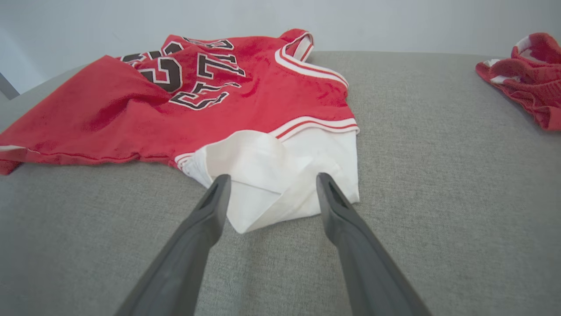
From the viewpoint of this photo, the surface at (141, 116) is 214 millimetres away.
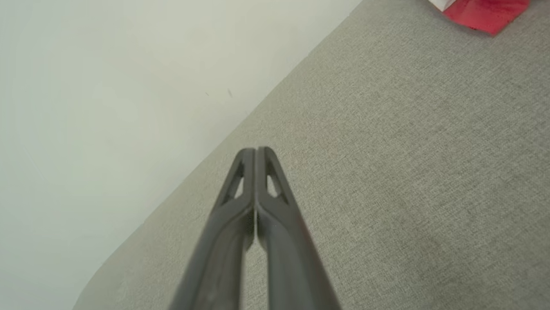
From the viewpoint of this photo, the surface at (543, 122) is 175 millimetres away.
